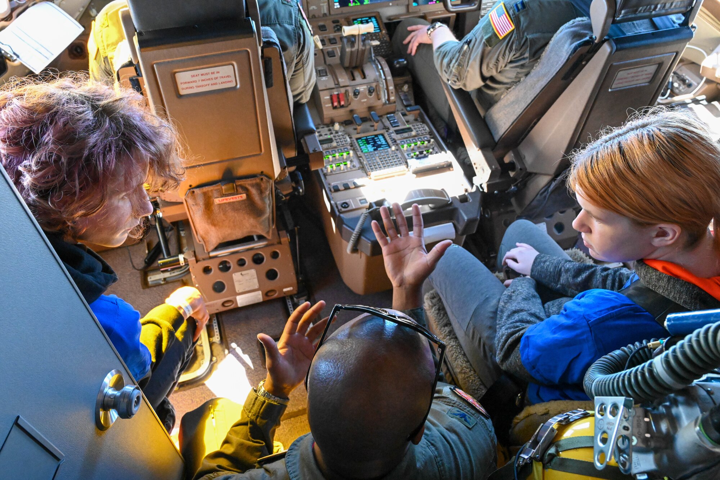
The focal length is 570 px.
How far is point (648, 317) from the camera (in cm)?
85.1
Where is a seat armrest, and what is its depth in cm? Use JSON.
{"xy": [473, 135], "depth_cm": 155.6}
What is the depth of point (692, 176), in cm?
83.3
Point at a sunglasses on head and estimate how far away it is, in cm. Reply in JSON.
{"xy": [394, 321], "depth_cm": 71.7}
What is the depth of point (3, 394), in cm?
53.6
